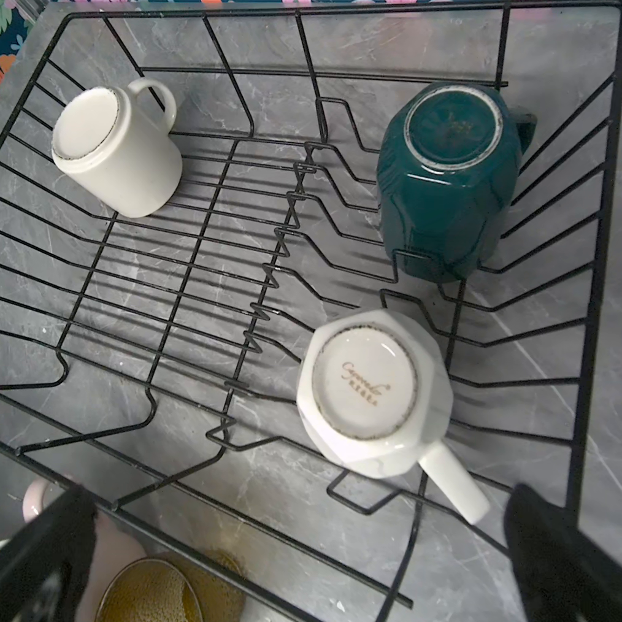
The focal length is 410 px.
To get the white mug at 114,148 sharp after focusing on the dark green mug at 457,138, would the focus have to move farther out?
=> yes
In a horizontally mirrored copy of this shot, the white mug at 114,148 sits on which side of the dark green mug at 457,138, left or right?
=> right
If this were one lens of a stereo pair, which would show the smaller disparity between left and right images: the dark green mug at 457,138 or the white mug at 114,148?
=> the white mug
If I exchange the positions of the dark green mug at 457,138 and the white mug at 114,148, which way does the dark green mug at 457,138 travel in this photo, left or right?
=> left
